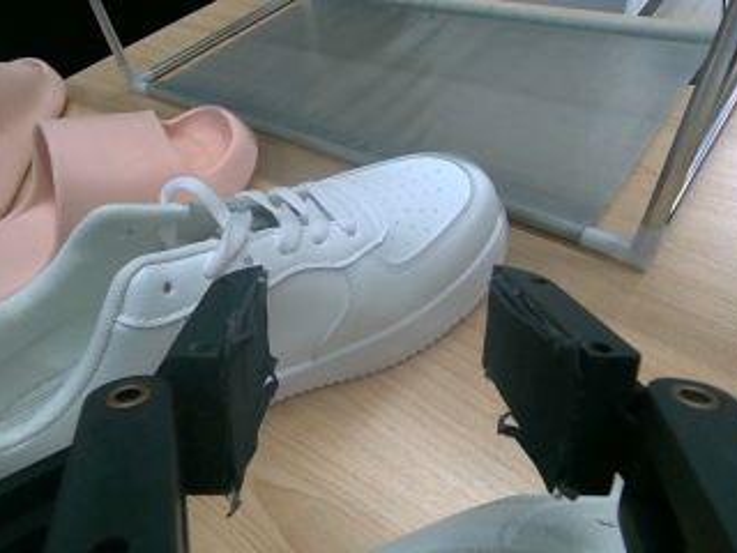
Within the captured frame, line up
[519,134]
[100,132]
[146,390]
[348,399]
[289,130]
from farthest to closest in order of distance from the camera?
[289,130]
[519,134]
[100,132]
[348,399]
[146,390]

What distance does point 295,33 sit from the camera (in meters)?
0.52

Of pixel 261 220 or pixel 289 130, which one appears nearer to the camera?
pixel 261 220

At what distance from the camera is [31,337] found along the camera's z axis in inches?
8.23

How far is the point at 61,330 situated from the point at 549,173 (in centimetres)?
28.8

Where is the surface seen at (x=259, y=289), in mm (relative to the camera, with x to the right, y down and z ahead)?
(-21, 2, 93)

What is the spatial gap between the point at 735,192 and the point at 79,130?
387 mm

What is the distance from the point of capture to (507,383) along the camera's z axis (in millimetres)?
95

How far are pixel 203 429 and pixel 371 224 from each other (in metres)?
0.15

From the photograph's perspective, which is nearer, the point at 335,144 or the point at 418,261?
the point at 418,261

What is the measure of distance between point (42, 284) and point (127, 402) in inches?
6.72

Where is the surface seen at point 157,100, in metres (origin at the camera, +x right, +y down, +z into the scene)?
(-0.204, -0.171, 0.470)

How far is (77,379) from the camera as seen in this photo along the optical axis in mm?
160

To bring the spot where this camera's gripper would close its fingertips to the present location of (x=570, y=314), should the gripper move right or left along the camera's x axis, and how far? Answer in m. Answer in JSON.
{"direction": "right", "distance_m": 0.031}

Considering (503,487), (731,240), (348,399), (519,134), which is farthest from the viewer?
(519,134)

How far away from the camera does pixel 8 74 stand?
1.278 ft

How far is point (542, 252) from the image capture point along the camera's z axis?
0.28 metres

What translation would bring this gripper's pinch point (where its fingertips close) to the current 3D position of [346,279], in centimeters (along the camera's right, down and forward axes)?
(-1.0, -0.5, 9.2)

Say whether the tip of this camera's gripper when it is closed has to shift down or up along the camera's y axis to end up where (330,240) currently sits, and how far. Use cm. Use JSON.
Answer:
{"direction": "up", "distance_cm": 2.1}

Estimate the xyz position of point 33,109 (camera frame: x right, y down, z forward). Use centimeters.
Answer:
(-28.6, -14.3, 40.6)

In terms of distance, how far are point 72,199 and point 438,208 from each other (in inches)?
8.07

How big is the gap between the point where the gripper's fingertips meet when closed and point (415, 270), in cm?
10.9

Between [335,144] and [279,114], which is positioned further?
[279,114]

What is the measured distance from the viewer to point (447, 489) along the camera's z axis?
0.672ft

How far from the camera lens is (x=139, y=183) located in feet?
0.96

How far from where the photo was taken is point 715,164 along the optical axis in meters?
0.31

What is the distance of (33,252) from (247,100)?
22.6cm
